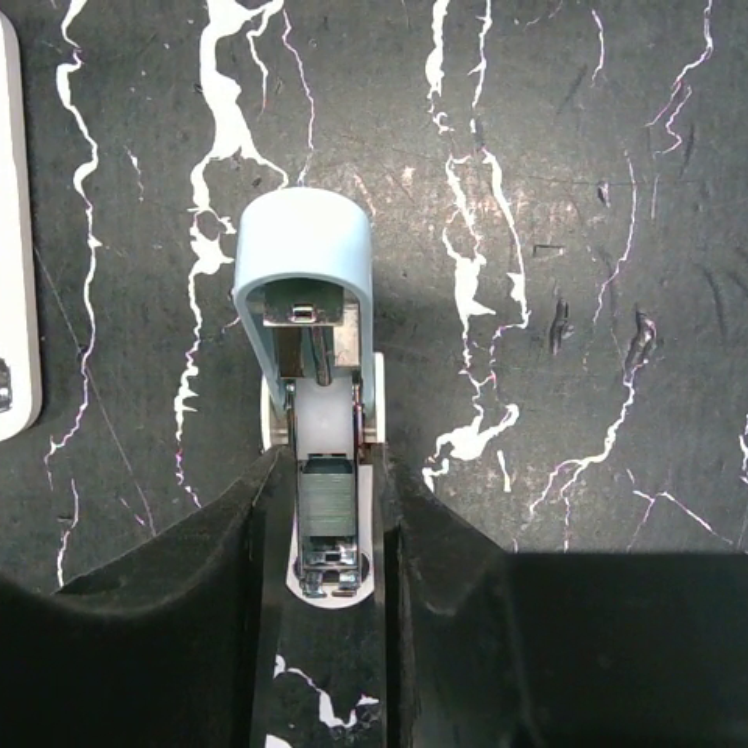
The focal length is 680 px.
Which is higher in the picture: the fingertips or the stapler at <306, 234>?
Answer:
The stapler at <306, 234>.
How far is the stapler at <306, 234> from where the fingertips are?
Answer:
62 millimeters.
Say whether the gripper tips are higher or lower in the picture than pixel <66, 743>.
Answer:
Higher.
